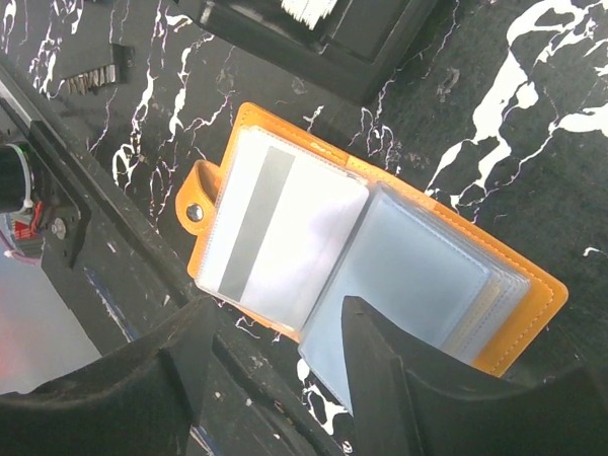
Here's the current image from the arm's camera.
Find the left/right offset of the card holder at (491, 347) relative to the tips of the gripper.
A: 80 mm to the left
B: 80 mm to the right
B: 80 mm to the right

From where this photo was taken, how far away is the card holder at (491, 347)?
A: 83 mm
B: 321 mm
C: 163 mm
C: 163 mm

